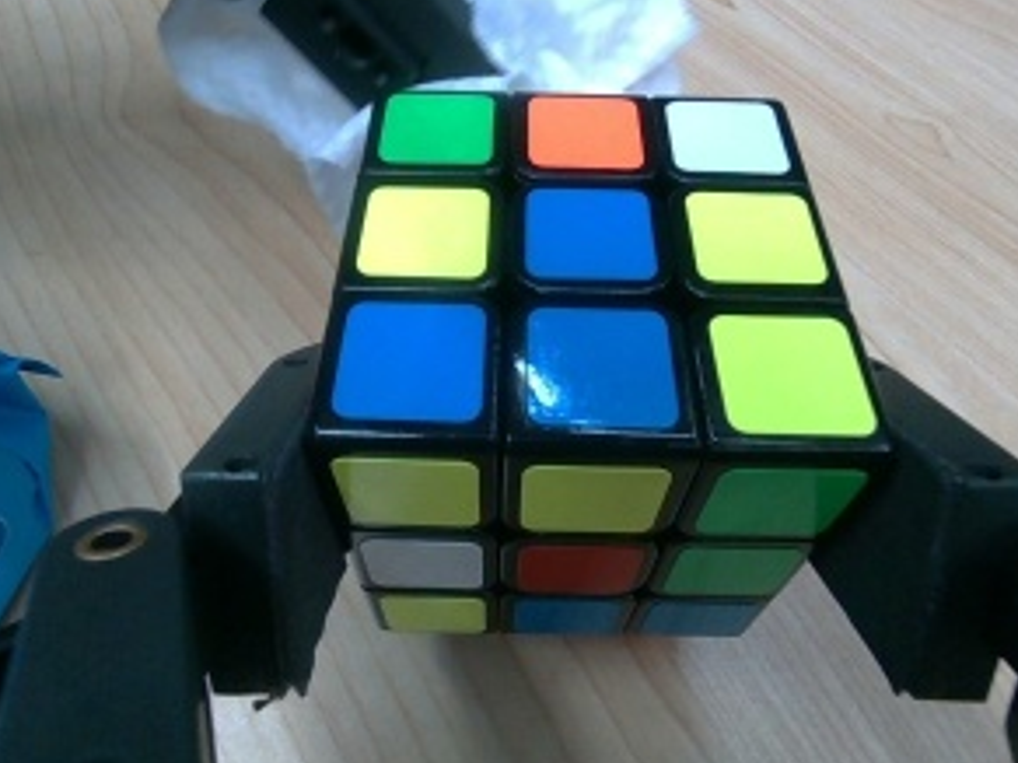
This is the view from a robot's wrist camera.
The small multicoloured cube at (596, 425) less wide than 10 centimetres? yes
